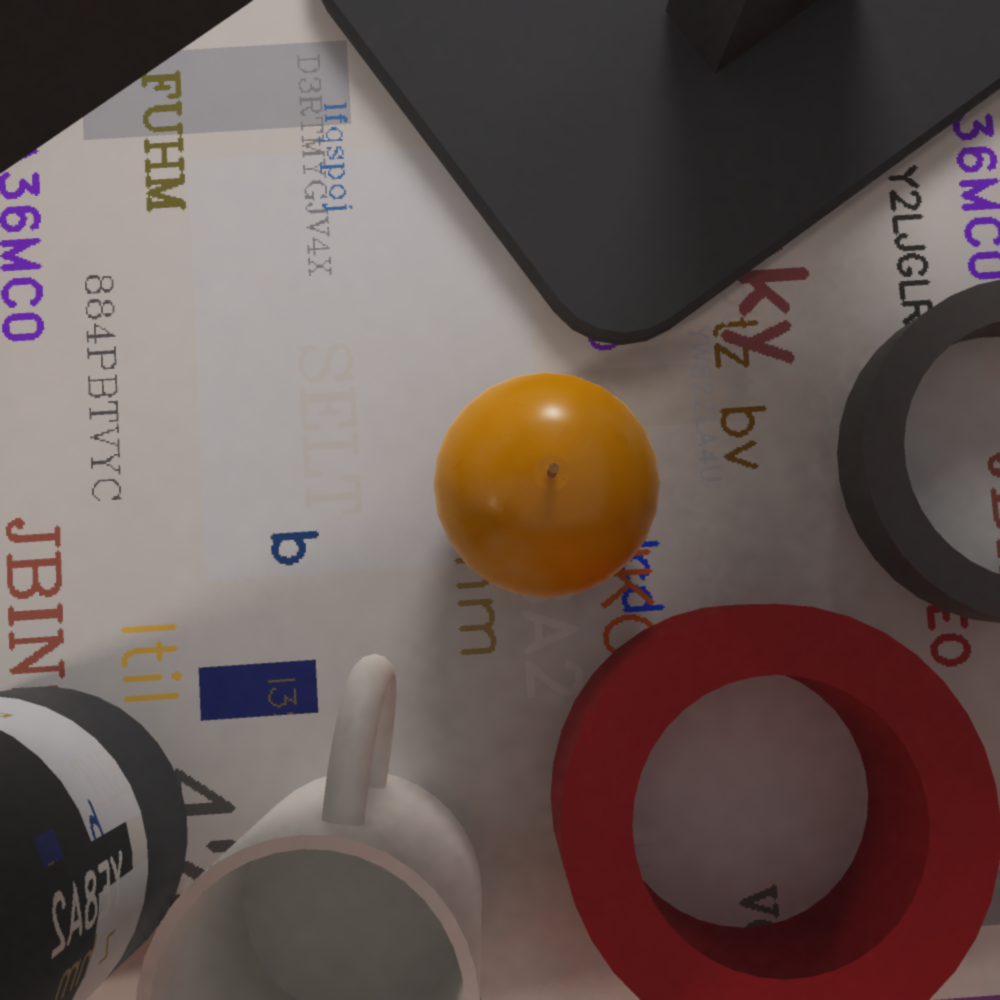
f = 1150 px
Tell me the distance from the viewpoint to the mug seen at (329, 896). [cm]
33.4
Which one is less deep in the scene, the spot at pixel (945, 924) or the spot at pixel (935, 251)?
spot at pixel (945, 924)
The spot at pixel (916, 694) to the mug seen at (329, 896), how far, in cm?
17.4
How far back from the lens is the spot at pixel (615, 340), in cm?
34.8
Quick one: depth of the spot at pixel (638, 807), in cm?
34.1
The spot at pixel (639, 225) farther than the spot at pixel (916, 694) by, in cm?
5.0
Is the gap between the camera and the spot at pixel (615, 282) smaller than 10 centimeters? Yes or no?
No
